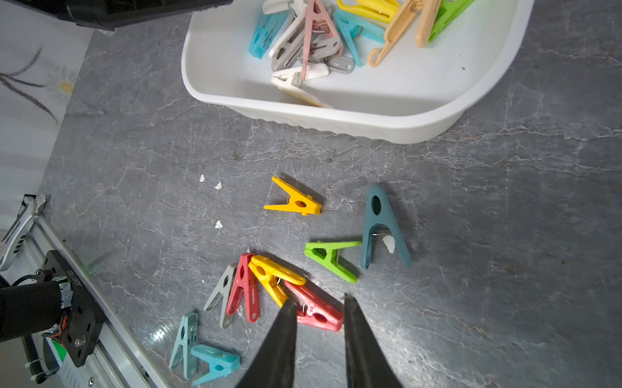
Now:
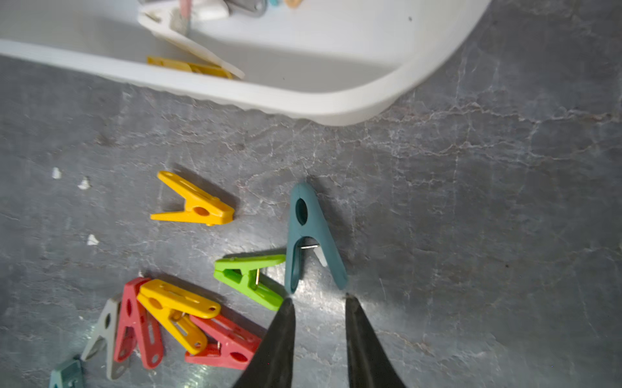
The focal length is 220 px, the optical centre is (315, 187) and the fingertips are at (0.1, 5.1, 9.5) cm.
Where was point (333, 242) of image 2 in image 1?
[400, 232]
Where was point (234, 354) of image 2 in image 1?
[317, 315]
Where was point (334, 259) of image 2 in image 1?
[401, 246]
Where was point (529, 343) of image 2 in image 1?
[594, 339]
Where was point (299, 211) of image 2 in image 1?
[374, 206]
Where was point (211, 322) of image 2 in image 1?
[299, 289]
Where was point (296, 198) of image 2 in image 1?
[372, 195]
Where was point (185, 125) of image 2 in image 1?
[291, 146]
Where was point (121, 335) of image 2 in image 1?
[234, 293]
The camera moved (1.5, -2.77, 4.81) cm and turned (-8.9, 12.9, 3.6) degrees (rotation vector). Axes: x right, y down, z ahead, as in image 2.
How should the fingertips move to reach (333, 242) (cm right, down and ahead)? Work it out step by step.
Match in image 1: (400, 232)
Lens distortion: small
Without the rotation = (400, 232) rotated by (8.9, -12.9, -3.6) degrees = (347, 192)
Disparity in y = 192 - 242 = -50 px
Pixels from centre = 192 - 187 = 5 px
Depth = (focal length · move down - pixels from centre · move ahead) / disparity = (220 · (-2.77) - 5 · 4.81) / (-50) = (-609.4 - 24.05) / (-50) = -633.45 / (-50) = 12.7 cm
Right of the camera ≈ 1.0 cm
Down from the camera ≈ 2.9 cm
Offset = (right, down, depth) - fingertips = (1.0, 2.9, 12.7) - (0.1, 5.1, 9.5) = (0.9, -2.2, 3.2) cm
Between the fingers? no
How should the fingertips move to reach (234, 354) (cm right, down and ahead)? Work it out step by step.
Match in image 1: (317, 315)
Lens distortion: small
Without the rotation = (317, 315) rotated by (8.9, -12.9, -3.6) degrees = (275, 276)
Disparity in y = 276 - 354 = -78 px
Pixels from centre = 276 - 187 = 89 px
Depth = (focal length · move down - pixels from centre · move ahead) / disparity = (220 · (-2.77) - 89 · 4.81) / (-78) = (-609.4 - 428.09) / (-78) = -1037.49 / (-78) = 13.3 cm
Right of the camera ≈ -4.9 cm
Down from the camera ≈ 9.4 cm
Offset = (right, down, depth) - fingertips = (-4.9, 9.4, 13.3) - (0.1, 5.1, 9.5) = (-5.0, 4.3, 3.8) cm
Between the fingers? no
